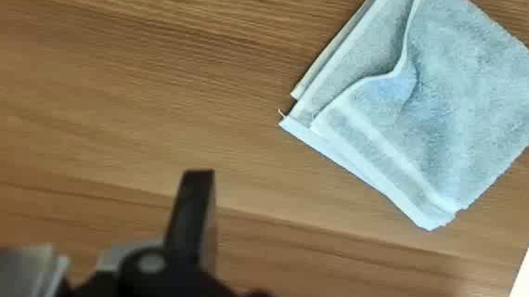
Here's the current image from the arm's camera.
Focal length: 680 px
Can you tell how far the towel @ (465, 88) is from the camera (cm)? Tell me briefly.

Looking through the camera, the towel @ (465, 88) is about 55.3 cm away.

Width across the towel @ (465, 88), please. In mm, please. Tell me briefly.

To fit around the towel @ (465, 88), the fingers should spread 183 mm.

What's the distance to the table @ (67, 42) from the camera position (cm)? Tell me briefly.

The distance from the camera to the table @ (67, 42) is 59.5 cm.

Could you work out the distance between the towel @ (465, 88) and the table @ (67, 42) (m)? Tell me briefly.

The distance separating the towel @ (465, 88) and the table @ (67, 42) is roughly 0.342 m.

